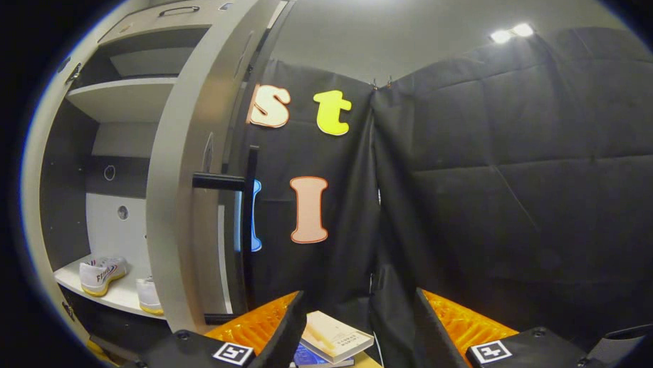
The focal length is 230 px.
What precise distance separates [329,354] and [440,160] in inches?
30.44

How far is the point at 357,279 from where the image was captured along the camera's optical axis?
38.36 inches

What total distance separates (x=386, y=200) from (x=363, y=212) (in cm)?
12.5

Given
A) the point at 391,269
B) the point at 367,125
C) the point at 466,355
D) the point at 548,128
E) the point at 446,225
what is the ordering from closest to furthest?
the point at 466,355, the point at 548,128, the point at 446,225, the point at 391,269, the point at 367,125

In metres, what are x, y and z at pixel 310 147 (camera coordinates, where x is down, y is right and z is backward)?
(-0.186, -0.076, -1.012)

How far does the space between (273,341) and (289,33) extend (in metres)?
1.41

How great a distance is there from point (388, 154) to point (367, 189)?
20.7 centimetres

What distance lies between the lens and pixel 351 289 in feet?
3.17

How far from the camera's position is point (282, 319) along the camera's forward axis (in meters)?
0.10

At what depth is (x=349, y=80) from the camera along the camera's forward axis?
1.14 meters

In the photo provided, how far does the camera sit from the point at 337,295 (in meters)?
0.95

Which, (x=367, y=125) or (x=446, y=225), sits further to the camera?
(x=367, y=125)

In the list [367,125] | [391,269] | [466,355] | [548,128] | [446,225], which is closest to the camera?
[466,355]

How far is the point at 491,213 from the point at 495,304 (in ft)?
1.00

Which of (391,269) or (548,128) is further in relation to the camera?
(391,269)

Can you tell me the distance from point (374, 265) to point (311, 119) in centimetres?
83.9

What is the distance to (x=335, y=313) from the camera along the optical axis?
92.9 centimetres

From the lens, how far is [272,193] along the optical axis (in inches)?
36.32

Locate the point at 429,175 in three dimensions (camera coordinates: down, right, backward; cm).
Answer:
(-3.9, 35.8, -73.6)

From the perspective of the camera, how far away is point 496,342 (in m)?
0.05

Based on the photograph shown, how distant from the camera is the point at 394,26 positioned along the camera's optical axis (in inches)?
42.00

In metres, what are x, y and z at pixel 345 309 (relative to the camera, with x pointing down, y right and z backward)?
(0.681, 0.072, -0.940)

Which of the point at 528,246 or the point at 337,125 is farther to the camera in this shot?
the point at 337,125
